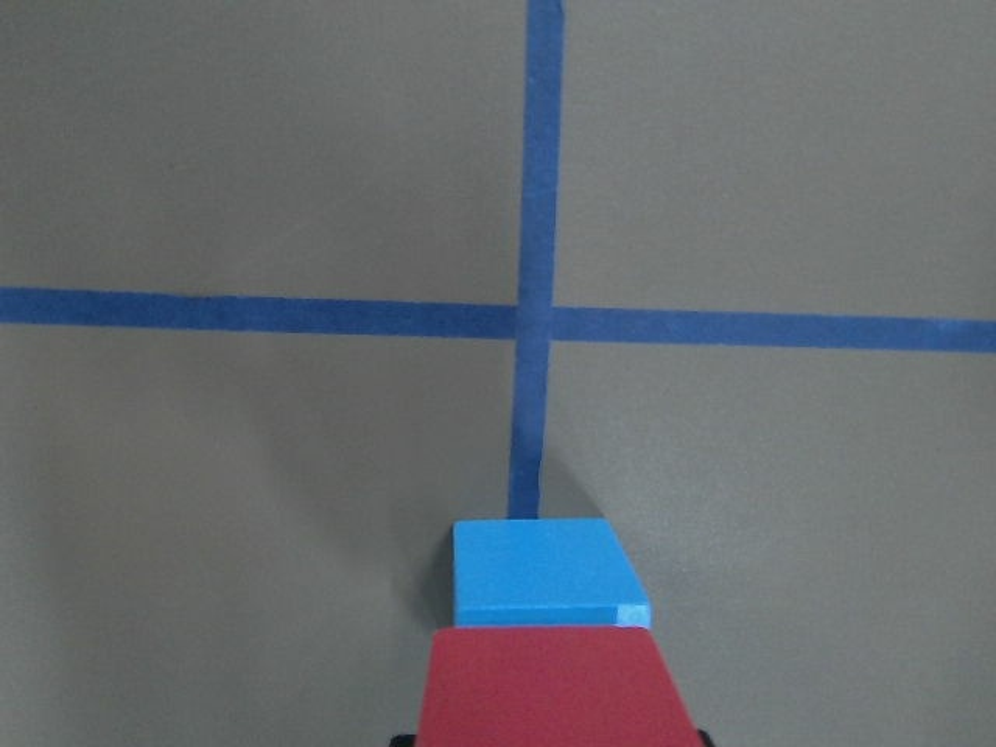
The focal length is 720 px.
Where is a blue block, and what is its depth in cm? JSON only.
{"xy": [542, 571], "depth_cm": 19.3}
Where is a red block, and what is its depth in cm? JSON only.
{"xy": [551, 683], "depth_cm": 14.3}
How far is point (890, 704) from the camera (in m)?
0.251
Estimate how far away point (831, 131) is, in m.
0.203
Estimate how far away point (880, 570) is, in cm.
23.8
